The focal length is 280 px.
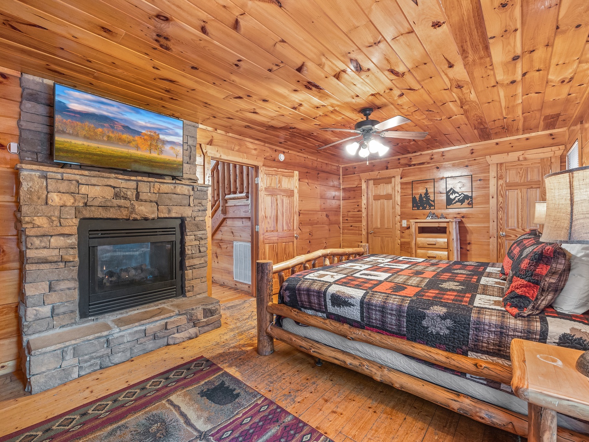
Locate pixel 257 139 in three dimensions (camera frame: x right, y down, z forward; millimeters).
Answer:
(-586, -1263, 4343)

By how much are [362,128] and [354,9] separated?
58.5 inches

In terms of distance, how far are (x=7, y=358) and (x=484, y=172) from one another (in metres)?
6.24

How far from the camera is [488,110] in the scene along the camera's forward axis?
10.8ft

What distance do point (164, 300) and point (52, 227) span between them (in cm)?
126

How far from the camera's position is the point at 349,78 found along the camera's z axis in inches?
98.4

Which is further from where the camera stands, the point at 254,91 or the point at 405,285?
the point at 254,91

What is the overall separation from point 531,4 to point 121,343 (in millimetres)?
3819

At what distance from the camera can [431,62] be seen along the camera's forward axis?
2267 millimetres

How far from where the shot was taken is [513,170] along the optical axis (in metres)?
4.35

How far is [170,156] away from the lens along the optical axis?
3187mm

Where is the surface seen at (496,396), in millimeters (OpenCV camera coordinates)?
(1058, 920, 1483)

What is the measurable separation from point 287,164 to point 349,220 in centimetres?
199

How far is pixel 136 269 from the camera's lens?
2962 mm

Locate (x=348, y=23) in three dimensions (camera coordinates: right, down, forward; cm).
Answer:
(35, -127, 181)

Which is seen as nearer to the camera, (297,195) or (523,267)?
(523,267)

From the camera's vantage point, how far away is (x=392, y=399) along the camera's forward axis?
196 centimetres

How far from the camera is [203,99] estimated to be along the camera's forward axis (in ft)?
9.51

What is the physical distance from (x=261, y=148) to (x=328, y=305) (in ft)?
10.1

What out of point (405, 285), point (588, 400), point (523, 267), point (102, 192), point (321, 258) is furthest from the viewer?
point (321, 258)

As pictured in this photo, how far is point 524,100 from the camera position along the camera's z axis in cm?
302

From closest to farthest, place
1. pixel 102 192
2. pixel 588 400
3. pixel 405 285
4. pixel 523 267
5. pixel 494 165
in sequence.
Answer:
pixel 588 400 < pixel 523 267 < pixel 405 285 < pixel 102 192 < pixel 494 165

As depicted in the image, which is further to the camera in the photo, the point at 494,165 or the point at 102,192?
the point at 494,165
